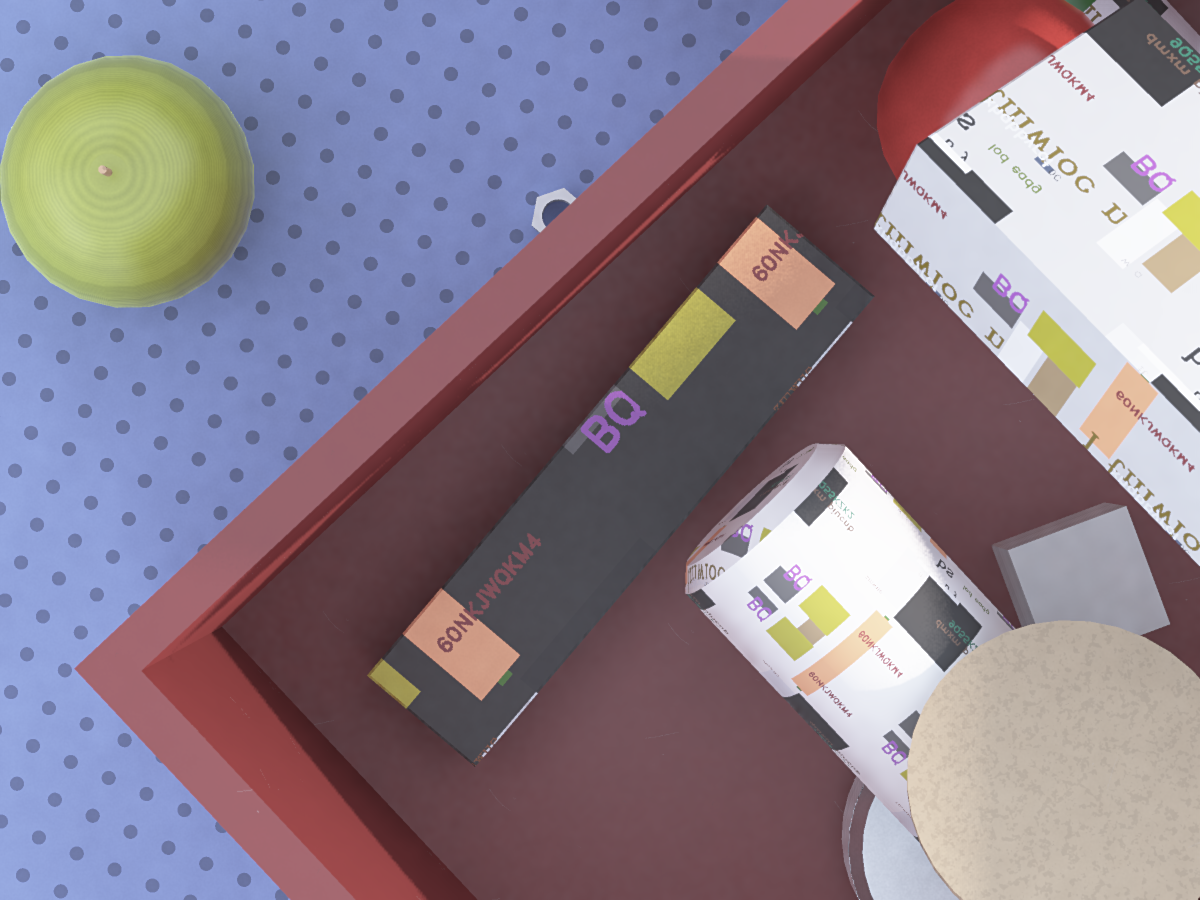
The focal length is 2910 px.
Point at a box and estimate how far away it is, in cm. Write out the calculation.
Position in the image: (620, 485)
Edges: (421, 721), (820, 250)
Size in the image = sqrt((820 - 421)^2 + (721 - 250)^2) = 617 px
Physical size: about 19.4 cm
Distance = focal length * physical size / size in the image = 2910 * 19.4 / 617 = 91.5 cm
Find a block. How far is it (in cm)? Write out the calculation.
Position in the image: (1082, 572)
Edges: (1015, 608), (1146, 560)
Size in the image = sqrt((1146 - 1015)^2 + (608 - 560)^2) = 140 px
Physical size: about 4.6 cm
Distance = focal length * physical size / size in the image = 2910 * 4.6 / 140 = 95.6 cm
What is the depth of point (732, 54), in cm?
78.1
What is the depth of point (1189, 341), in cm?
74.8
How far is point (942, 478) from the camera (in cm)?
94.9
